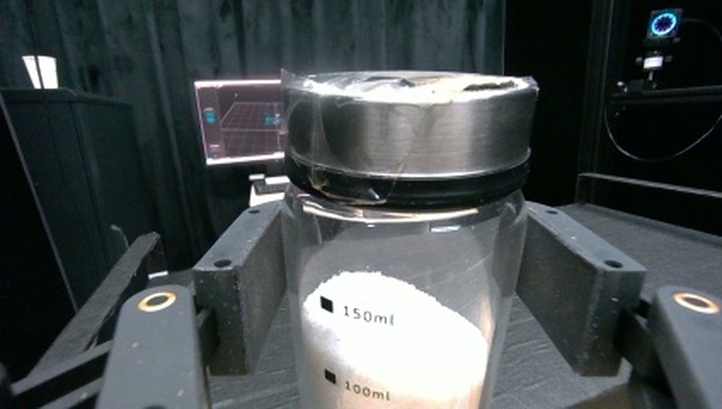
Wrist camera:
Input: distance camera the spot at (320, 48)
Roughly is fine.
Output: 7 ft
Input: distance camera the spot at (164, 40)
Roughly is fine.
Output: 6 ft
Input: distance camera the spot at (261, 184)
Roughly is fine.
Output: 6 ft
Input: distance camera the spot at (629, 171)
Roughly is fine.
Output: 4 ft
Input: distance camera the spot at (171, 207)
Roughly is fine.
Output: 7 ft
